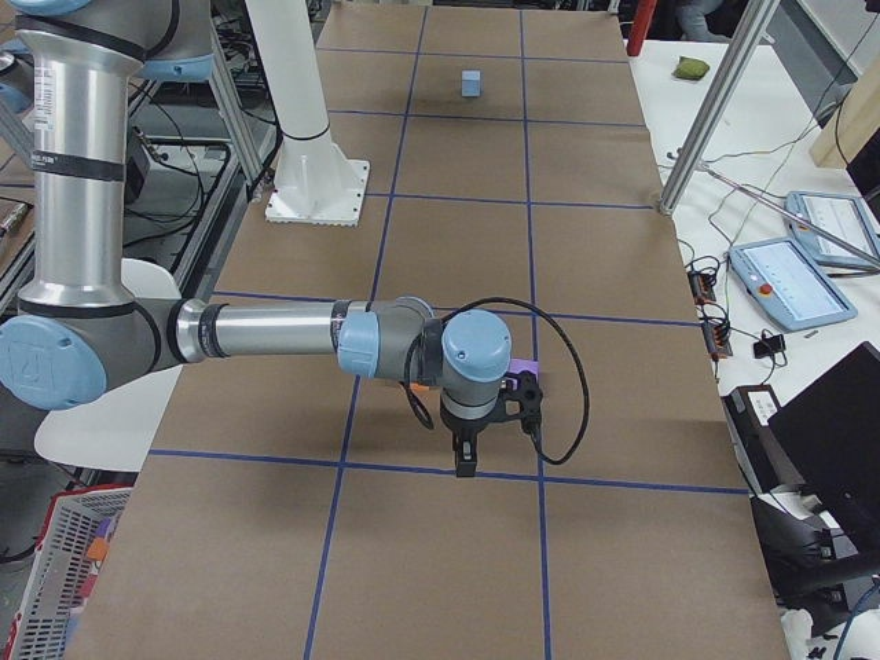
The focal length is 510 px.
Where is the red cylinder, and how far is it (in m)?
(641, 22), 2.025 m
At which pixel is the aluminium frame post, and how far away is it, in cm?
(751, 25), 101.7 cm
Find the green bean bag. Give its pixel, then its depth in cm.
(689, 68), 201.8 cm
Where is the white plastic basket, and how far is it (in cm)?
(61, 565), 156.6 cm
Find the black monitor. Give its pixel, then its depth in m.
(817, 541), 0.987 m
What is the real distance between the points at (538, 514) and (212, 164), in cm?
249.3
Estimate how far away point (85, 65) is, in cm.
53.3
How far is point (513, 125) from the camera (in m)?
1.687
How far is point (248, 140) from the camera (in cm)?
134.3
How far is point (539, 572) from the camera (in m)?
0.908
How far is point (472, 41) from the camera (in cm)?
199.7
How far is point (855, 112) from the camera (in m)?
1.562
